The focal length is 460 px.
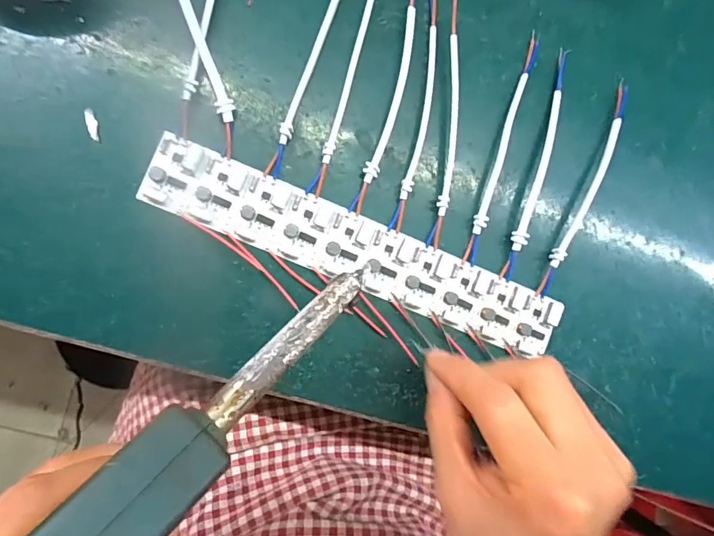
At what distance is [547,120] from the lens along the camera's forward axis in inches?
10.93

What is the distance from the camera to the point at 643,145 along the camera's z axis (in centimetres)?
28.8

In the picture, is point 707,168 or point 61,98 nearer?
point 61,98

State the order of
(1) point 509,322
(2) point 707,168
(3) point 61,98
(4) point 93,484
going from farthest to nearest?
1. (2) point 707,168
2. (1) point 509,322
3. (3) point 61,98
4. (4) point 93,484

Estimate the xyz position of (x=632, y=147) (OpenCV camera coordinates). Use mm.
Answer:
(168, -73, 287)

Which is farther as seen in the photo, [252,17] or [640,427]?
[640,427]

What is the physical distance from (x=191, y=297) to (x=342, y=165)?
0.352 ft

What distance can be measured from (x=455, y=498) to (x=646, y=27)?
0.961ft

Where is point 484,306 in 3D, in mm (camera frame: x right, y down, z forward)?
(74, 23, 271)

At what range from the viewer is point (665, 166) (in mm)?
294

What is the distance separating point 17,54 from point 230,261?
141 mm

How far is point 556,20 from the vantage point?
279mm

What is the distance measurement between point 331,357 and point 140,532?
5.39 inches

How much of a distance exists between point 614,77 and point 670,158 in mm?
62

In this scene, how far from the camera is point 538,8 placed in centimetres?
27.8

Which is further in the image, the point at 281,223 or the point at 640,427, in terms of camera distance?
the point at 640,427

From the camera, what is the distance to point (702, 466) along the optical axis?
301 mm

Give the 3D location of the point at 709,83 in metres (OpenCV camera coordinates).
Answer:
(0.219, -0.115, 0.296)

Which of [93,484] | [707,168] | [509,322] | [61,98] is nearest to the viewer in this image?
[93,484]

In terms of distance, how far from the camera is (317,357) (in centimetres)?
25.1

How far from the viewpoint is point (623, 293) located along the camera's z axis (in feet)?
0.944

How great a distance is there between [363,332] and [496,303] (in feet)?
0.261

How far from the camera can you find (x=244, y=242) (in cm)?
24.3
